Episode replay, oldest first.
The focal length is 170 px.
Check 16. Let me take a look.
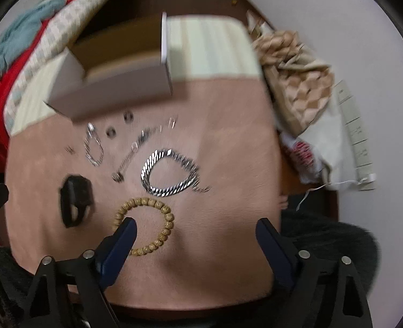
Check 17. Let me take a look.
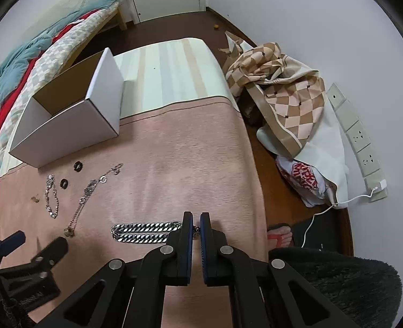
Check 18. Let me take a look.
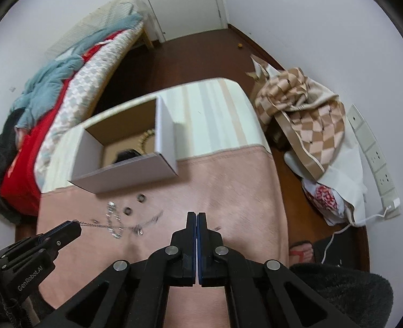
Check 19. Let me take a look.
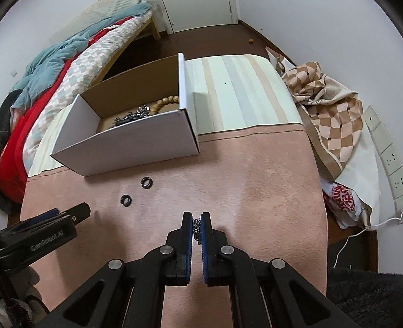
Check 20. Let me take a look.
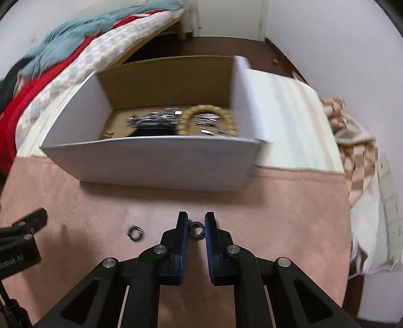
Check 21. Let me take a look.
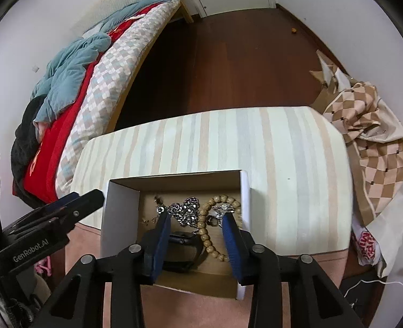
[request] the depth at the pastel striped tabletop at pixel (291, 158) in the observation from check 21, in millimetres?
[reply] 198 millimetres.
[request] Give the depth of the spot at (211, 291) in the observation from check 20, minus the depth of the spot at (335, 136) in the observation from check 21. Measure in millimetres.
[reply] -75 millimetres.
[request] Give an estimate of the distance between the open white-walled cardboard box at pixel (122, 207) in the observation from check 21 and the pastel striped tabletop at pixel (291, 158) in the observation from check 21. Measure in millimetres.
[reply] 247 millimetres.
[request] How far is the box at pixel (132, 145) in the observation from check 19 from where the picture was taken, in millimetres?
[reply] 157 millimetres.
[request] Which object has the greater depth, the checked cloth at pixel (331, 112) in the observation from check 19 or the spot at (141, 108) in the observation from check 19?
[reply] The checked cloth at pixel (331, 112) in the observation from check 19.
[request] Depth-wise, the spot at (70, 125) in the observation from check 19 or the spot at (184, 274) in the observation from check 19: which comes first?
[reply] The spot at (184, 274) in the observation from check 19.
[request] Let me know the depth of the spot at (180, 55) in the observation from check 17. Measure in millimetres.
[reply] 237 millimetres.
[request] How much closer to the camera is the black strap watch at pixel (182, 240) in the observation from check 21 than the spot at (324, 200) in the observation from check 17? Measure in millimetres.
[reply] 288 millimetres.
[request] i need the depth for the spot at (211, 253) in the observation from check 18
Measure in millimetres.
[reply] 76 millimetres.
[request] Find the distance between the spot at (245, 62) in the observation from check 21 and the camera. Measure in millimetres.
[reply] 904 millimetres.
